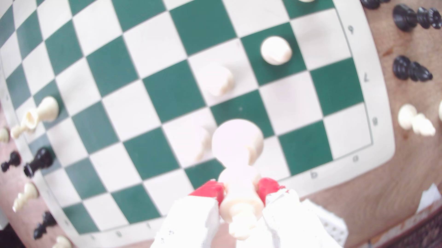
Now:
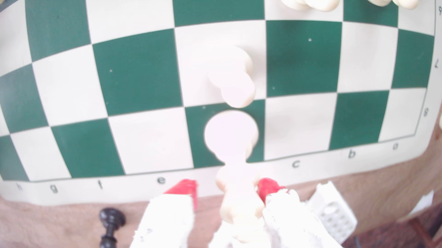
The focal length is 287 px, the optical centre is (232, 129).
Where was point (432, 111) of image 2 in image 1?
[381, 118]
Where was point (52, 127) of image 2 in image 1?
[111, 193]
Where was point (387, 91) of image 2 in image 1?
[321, 121]
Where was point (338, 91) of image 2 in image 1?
[277, 134]
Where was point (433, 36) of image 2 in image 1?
[351, 57]
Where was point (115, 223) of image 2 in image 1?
out of view
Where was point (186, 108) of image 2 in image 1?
[184, 169]
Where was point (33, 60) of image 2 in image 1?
[89, 153]
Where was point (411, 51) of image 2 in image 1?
[331, 81]
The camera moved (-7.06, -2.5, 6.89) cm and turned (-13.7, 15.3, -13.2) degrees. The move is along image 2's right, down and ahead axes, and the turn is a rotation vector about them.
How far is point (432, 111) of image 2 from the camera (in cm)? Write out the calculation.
In image 1: (381, 118)
Lens distortion: too large to triangulate
Depth ≈ 15.1 cm
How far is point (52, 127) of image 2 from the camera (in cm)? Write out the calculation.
In image 1: (111, 193)
Lens distortion: too large to triangulate
Depth ≈ 11.9 cm
